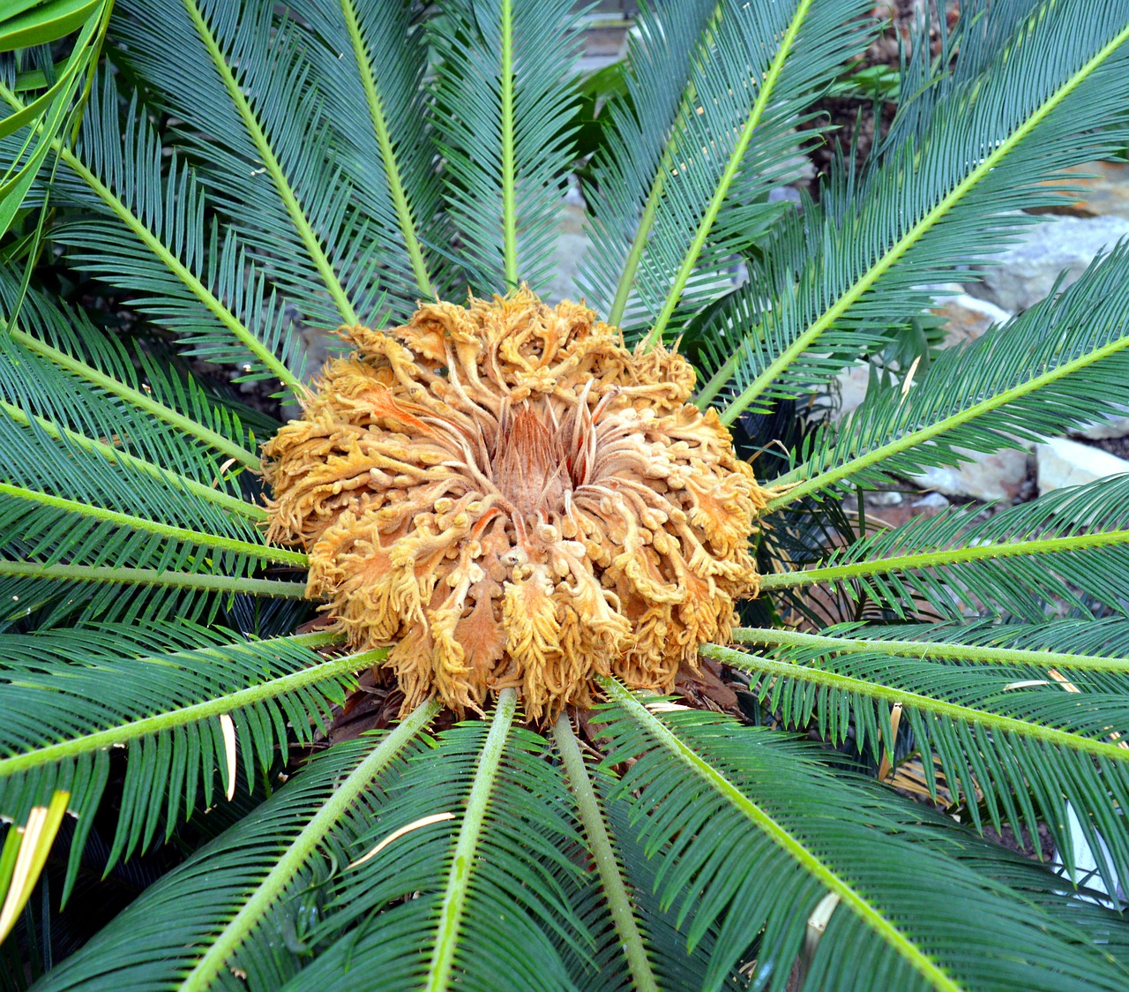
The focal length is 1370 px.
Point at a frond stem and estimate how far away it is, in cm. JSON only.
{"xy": [138, 399], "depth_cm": 105.2}
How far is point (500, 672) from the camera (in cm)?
93.1
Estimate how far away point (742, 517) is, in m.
1.013
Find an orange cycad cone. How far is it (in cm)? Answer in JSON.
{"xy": [515, 503], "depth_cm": 98.2}
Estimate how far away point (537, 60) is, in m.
1.183
